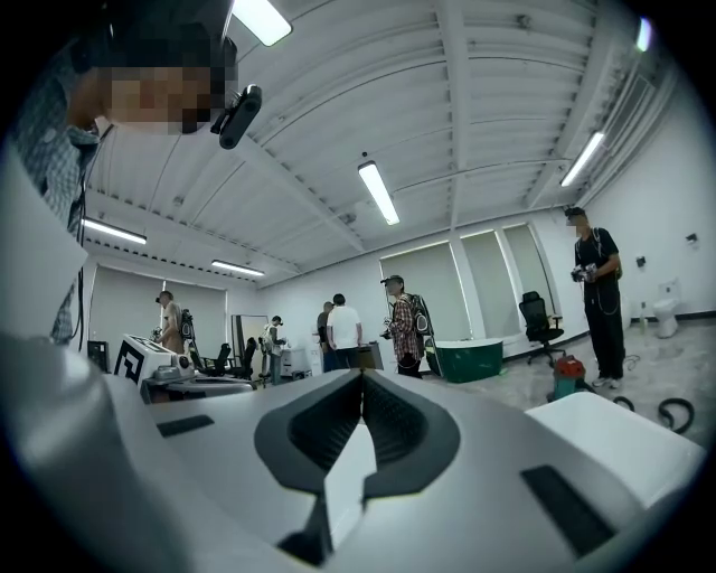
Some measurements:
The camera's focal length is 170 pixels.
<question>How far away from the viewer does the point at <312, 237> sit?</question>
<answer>It's about 3.13 meters away.</answer>
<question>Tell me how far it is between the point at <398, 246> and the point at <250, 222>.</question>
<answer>I get 2.93 meters.</answer>
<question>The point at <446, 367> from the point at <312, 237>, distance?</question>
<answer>3.29 meters or so.</answer>
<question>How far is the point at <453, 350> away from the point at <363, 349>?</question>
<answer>Around 1.53 meters.</answer>
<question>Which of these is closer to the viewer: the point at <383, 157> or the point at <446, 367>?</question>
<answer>the point at <383, 157></answer>
